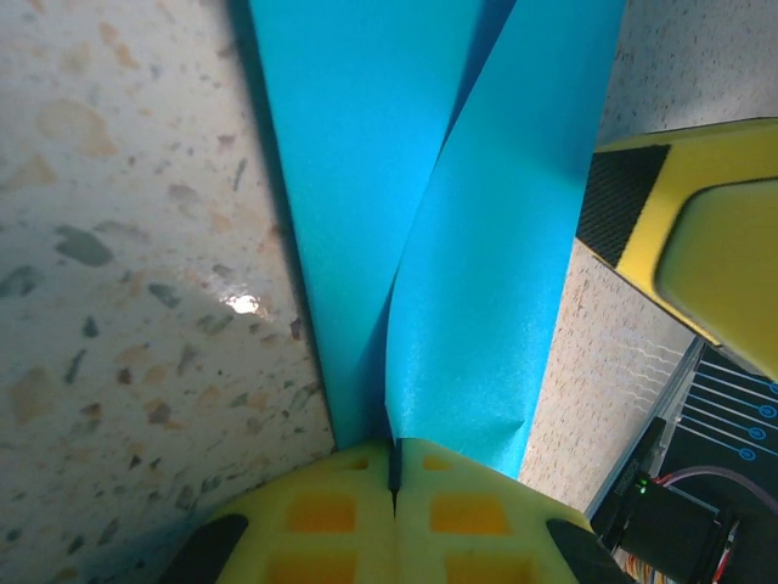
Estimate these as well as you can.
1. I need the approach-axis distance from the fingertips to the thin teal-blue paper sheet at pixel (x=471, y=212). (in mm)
roughly 12 millimeters
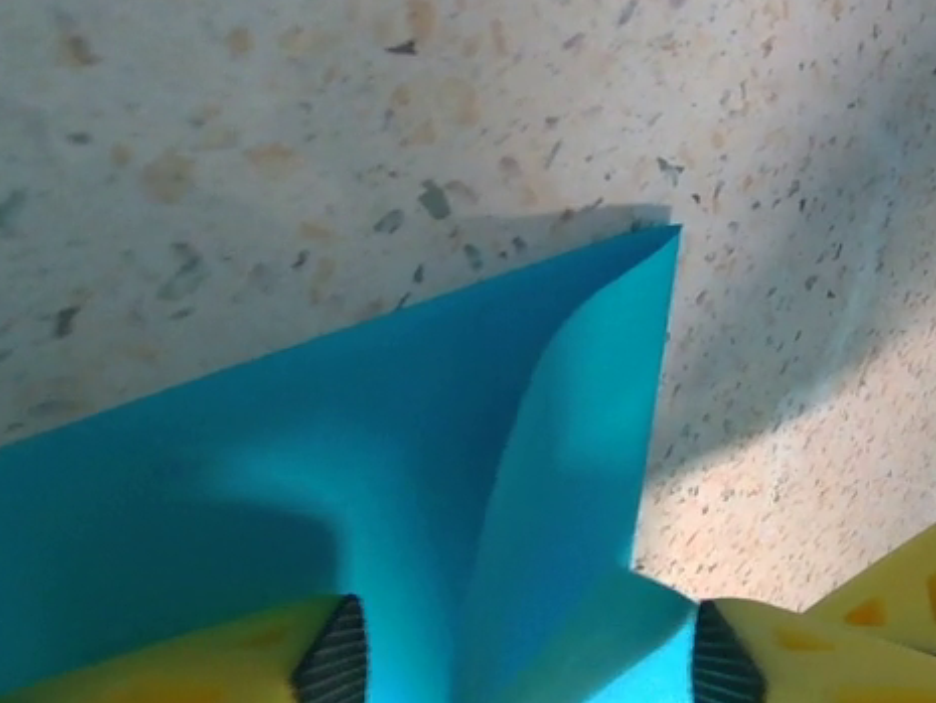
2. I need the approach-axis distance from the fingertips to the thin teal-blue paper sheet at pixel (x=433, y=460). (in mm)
roughly 11 millimeters
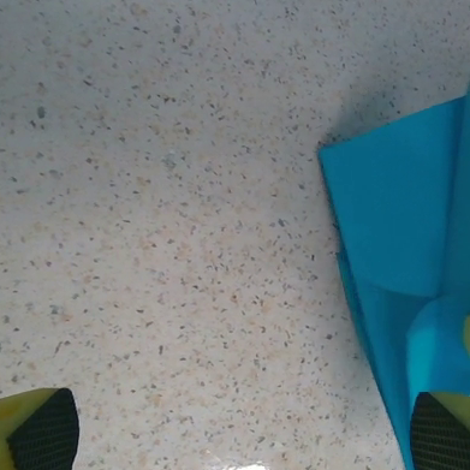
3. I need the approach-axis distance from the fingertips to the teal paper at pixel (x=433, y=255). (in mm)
roughly 174 millimeters
